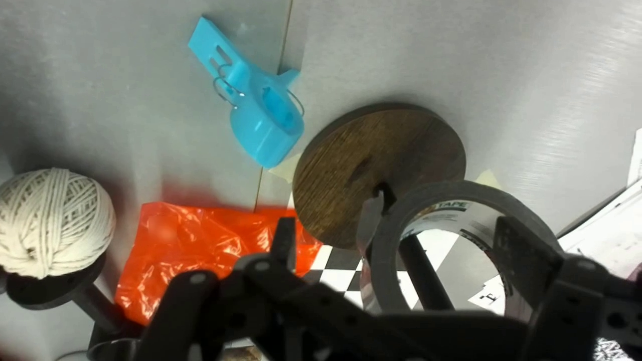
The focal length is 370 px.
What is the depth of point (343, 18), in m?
0.261
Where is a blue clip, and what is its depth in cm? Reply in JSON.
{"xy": [266, 119], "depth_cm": 17.7}
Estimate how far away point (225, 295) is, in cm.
11.0
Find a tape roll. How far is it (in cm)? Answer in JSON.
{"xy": [462, 207], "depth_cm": 20.8}
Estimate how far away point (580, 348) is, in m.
0.074
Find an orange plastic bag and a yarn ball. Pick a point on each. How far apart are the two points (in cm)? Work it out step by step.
Orange plastic bag: at (190, 237), depth ≈ 32.1 cm
Yarn ball: at (56, 208), depth ≈ 24.6 cm
Gap across the image ≈ 7.0 cm
Depth gap = 32.1 − 24.6 = 7.5 cm
Total distance = √(gap across the image² + depth gap²) = √(7.0² + 7.5²) = 10.3 cm
